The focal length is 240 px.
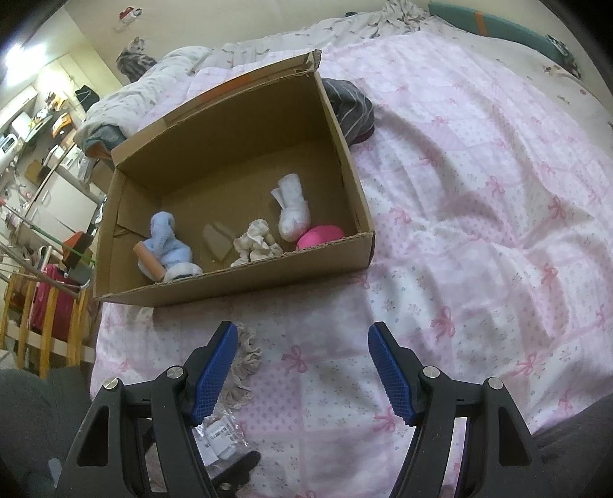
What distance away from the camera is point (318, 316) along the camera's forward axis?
193 mm

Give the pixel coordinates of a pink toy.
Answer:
(320, 237)

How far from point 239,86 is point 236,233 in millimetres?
277

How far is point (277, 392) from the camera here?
0.587ft

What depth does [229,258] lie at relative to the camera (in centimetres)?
25.4

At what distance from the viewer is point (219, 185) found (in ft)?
0.952

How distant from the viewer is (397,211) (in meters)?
0.226

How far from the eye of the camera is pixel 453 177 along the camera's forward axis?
8.25 inches

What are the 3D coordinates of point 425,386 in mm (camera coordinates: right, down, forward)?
(43, 43, 67)

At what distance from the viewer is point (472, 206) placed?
194 mm

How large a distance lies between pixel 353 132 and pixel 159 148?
0.245m

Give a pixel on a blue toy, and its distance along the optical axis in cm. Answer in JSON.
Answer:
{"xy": [167, 245], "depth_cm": 23.9}

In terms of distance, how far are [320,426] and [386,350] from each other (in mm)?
112

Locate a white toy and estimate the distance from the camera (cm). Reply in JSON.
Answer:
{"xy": [293, 212], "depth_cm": 22.1}

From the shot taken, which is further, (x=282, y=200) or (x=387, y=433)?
(x=282, y=200)

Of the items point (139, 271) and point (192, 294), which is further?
point (139, 271)

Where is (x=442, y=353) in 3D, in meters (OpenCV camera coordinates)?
(0.105, 0.066, 0.149)

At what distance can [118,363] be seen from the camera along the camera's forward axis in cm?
24.2

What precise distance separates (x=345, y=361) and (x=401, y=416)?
0.104 meters

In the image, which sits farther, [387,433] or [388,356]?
[387,433]

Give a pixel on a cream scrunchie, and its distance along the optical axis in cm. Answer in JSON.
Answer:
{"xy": [256, 243], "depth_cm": 21.8}
